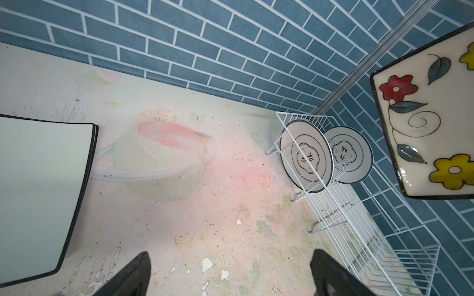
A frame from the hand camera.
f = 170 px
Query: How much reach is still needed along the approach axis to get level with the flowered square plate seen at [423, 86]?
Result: ~22.0 centimeters
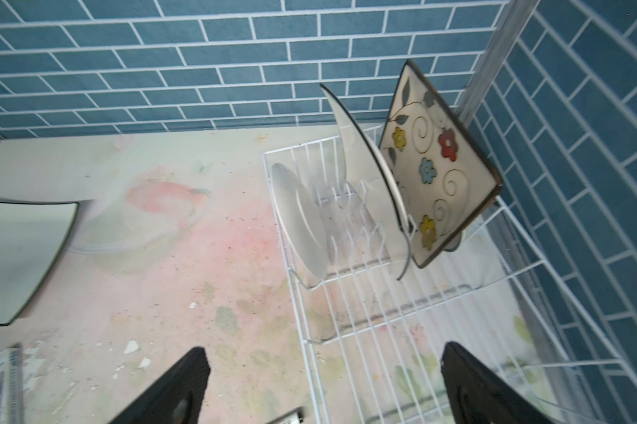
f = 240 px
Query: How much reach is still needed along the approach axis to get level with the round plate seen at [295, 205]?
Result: ~23.9 centimeters
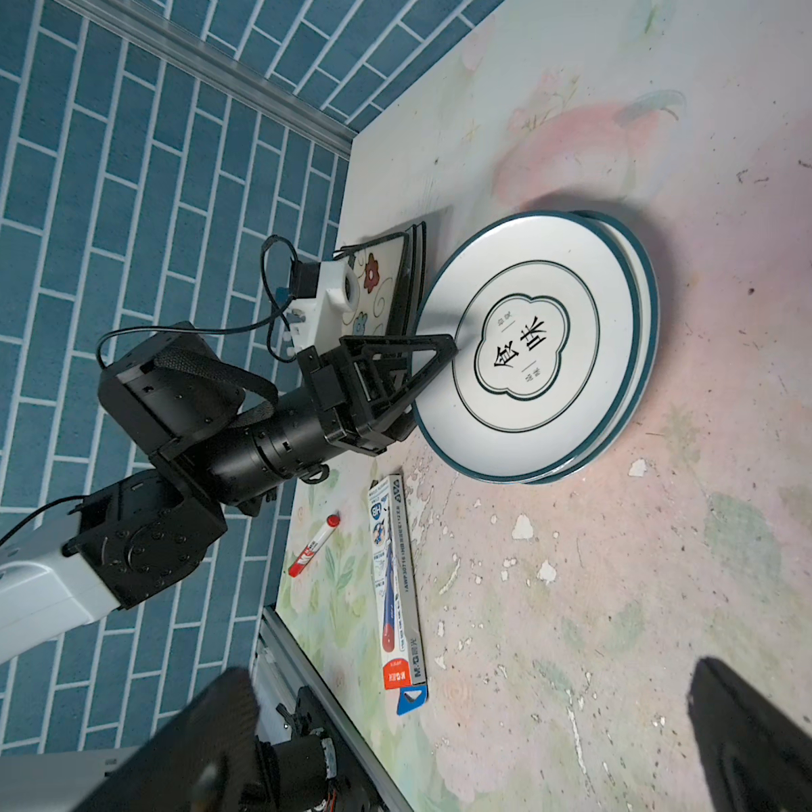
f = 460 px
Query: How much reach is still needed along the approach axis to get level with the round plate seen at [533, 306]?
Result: ~26.9 centimeters
